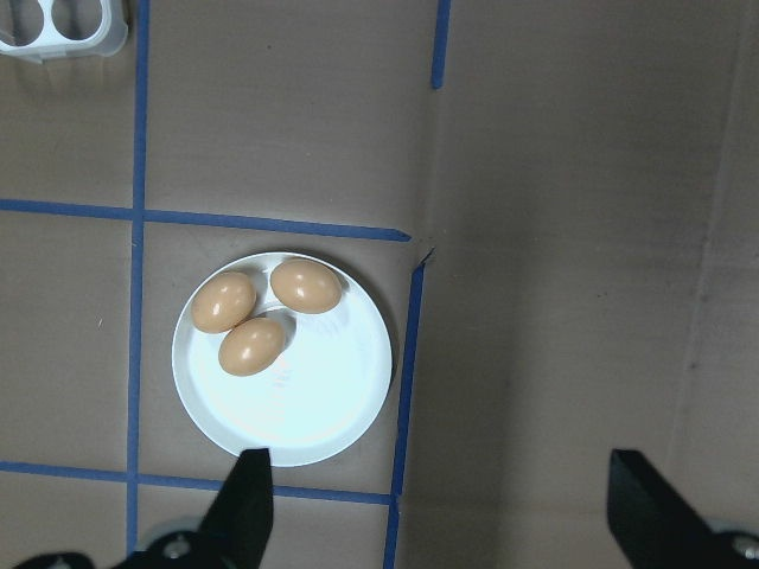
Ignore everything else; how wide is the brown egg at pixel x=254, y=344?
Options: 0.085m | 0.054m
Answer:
0.054m
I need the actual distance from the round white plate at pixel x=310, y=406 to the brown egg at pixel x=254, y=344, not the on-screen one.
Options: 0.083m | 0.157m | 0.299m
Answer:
0.083m
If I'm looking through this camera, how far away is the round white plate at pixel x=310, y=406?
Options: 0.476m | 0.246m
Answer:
0.476m
